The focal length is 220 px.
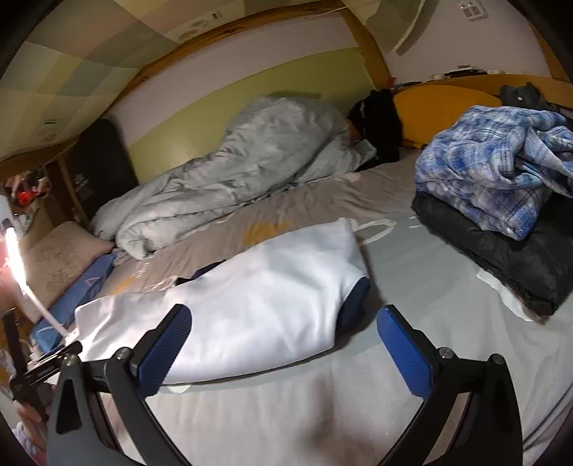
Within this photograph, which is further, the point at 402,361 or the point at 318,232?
the point at 318,232

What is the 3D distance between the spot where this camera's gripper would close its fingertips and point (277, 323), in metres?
0.098

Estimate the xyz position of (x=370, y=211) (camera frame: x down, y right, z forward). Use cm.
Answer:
(-6.2, 16.9, 40.9)

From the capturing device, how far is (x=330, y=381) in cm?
17.3

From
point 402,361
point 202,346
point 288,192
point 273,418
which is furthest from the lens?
point 288,192

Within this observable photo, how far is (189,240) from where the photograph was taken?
74.4 cm

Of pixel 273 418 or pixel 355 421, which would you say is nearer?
pixel 355 421

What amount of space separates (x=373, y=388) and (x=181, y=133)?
1.239 metres

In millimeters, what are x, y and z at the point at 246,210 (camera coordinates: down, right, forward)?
(-108, -127, 733)

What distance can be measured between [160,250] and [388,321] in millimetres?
882

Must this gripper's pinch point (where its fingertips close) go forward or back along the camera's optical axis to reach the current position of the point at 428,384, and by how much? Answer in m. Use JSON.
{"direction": "back", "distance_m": 0.077}

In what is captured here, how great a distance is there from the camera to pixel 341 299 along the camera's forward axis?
0.654ft

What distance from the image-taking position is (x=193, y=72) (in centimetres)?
81.4

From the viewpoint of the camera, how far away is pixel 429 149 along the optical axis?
0.204m

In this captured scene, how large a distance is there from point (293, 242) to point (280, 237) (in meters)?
0.033

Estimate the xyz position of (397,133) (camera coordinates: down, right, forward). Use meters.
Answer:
(-0.425, 0.440, 0.702)

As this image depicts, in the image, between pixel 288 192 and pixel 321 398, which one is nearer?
pixel 321 398

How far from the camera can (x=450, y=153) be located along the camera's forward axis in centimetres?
15.8

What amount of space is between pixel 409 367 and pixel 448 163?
19.7 cm

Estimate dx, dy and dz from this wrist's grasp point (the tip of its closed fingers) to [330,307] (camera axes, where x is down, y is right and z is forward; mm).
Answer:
(24, 42, 69)

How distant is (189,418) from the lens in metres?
0.167

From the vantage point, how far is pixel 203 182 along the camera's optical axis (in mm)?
807

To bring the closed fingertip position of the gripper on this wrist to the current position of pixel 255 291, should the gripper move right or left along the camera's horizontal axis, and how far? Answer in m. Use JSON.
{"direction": "left", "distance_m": 0.037}

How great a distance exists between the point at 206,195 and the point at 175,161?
497 millimetres

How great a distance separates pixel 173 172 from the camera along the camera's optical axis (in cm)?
86.5

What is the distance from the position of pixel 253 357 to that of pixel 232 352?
27 millimetres

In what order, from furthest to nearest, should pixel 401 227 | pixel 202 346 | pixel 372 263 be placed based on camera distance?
pixel 401 227 → pixel 372 263 → pixel 202 346
